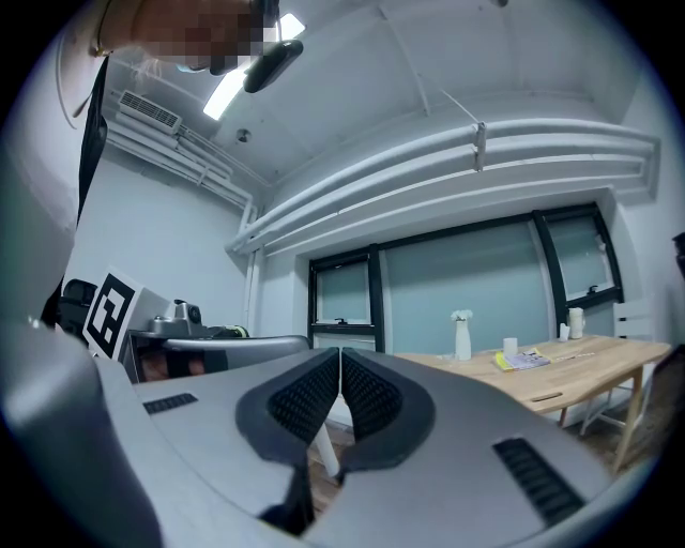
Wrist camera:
I'd like to know the distance between point (x=319, y=306) and the white vase at (x=460, y=334). [meters] Leave out the unit. -> 1.58
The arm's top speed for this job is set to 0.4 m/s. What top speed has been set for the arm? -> 0.4 m/s
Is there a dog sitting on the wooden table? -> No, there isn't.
From where the camera stands, is point (x=390, y=183) or point (x=239, y=282) closer? -> point (x=390, y=183)
camera to point (x=319, y=306) distance pls
[meters] Leave out the unit. -> 2.00
Which one is closer to the lens, the white vase at (x=460, y=334) or point (x=389, y=233), in this image? -> white vase at (x=460, y=334)
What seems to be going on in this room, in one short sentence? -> Someone seems to be handling a gripper device near a wooden table.
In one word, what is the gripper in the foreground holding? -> Nothing
